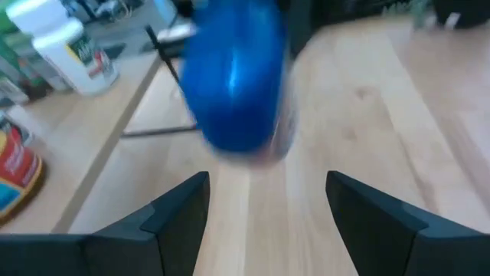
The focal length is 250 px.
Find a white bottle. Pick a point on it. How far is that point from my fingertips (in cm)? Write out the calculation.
Where the fingertips would meet: pixel (270, 183), depth ≈ 11.0 cm
White bottle: pixel (63, 44), depth ≈ 23.2 cm
Forward = object depth - fingertip depth = 23.2 - 11.0 = 12.2 cm
Right of the fingertips ≈ -18.4 cm
Down from the fingertips ≈ -10.9 cm
Total distance = √(forward² + right² + down²) = √(12.2² + (-18.4)² + (-10.9)²) = 24.6 cm
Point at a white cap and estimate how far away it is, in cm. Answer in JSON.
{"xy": [36, 15], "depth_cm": 21.8}
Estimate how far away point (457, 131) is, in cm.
28.8
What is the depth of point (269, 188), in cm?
30.7
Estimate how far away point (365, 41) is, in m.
0.444
